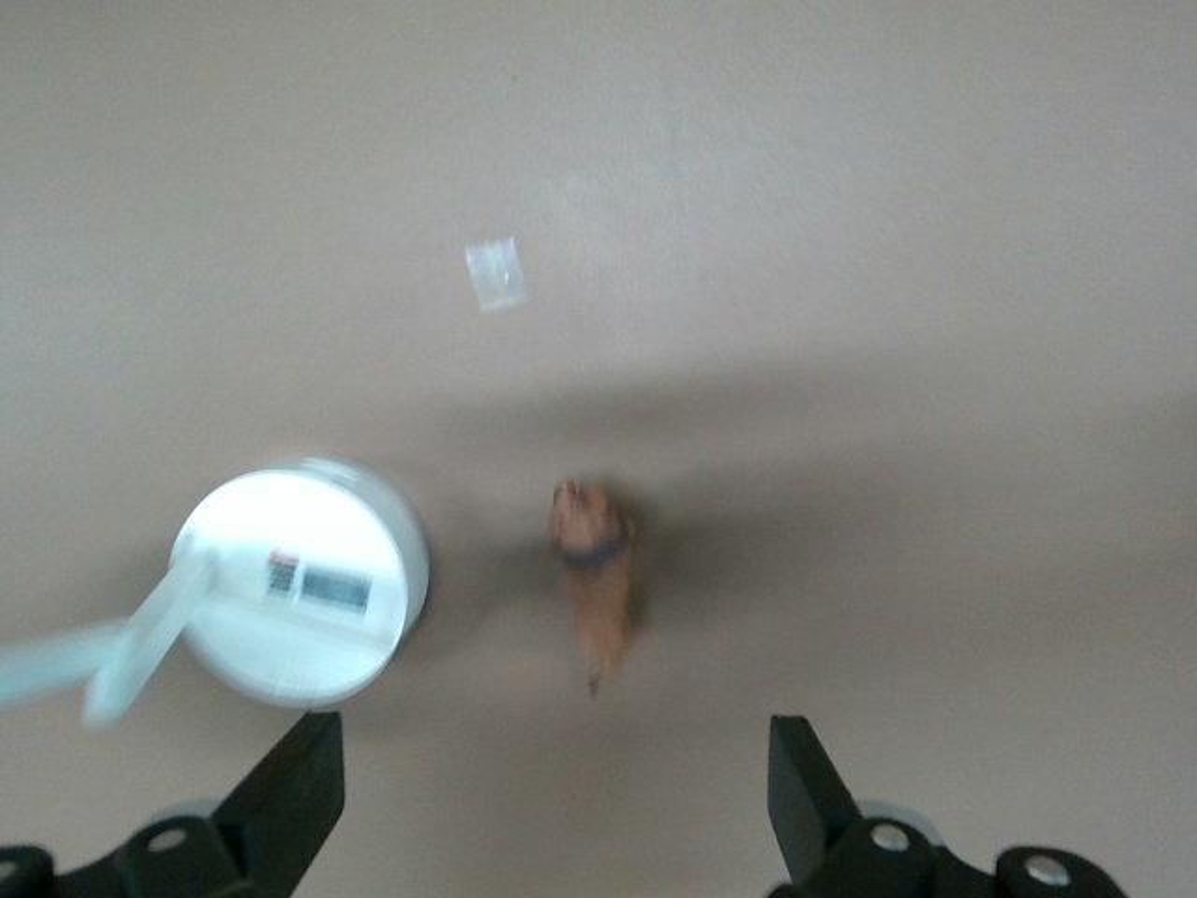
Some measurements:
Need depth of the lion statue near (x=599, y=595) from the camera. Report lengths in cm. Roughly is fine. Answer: Around 32 cm
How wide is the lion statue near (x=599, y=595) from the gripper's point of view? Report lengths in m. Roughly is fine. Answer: Around 0.03 m
